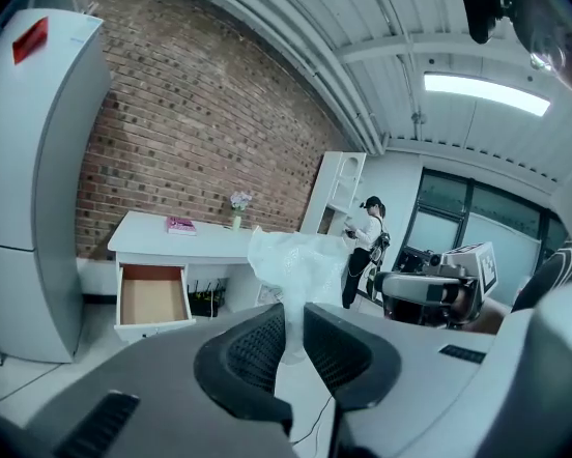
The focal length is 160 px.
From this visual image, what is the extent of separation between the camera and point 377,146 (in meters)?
2.335

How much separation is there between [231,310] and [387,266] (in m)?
2.551

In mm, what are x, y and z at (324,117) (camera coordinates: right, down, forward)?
(532, -1574, 1894)

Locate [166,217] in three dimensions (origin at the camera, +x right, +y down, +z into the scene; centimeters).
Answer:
(-92.8, -9.2, 105.7)

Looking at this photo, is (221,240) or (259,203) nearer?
(221,240)

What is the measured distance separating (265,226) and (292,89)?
5.318ft

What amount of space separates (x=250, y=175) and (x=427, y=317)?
5.162ft

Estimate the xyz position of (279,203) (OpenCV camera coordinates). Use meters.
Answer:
(-0.081, -0.303, 1.849)

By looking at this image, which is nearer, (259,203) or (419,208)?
(259,203)

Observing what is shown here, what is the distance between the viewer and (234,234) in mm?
1254

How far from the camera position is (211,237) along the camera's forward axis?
993 millimetres

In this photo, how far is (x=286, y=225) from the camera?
2050 mm

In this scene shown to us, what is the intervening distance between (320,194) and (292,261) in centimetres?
198.3

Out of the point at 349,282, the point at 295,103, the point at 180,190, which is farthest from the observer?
the point at 349,282

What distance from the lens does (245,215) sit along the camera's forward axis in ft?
5.181

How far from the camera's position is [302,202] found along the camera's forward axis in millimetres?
2118

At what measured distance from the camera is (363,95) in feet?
5.750

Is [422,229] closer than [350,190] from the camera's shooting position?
No

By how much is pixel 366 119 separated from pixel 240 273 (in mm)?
2531

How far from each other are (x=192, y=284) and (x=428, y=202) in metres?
3.748

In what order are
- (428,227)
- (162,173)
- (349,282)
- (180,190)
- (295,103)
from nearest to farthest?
(162,173) → (180,190) → (295,103) → (349,282) → (428,227)

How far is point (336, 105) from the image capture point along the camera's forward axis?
5.732 ft

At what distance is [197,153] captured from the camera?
1.089 m
